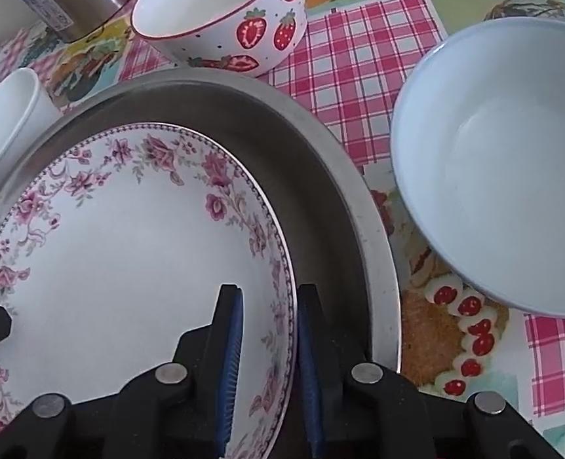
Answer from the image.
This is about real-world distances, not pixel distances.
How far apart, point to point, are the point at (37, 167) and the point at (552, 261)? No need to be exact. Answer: 0.24 metres
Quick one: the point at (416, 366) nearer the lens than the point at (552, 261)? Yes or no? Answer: no
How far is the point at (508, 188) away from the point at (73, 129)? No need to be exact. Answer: 0.21 metres
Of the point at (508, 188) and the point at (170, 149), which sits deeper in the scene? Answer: the point at (170, 149)
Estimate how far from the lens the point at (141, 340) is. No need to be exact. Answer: 0.16 metres
